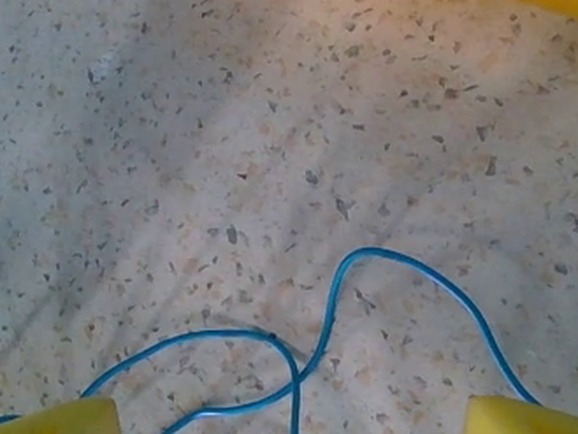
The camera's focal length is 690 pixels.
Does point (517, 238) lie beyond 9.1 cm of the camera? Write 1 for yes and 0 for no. 1
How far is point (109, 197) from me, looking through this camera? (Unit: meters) Close to 0.203 m.
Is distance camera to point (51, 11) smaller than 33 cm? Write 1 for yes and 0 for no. 1
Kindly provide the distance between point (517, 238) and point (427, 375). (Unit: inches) Approximately 1.5 in.
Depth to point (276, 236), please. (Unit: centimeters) Approximately 18.0 cm.
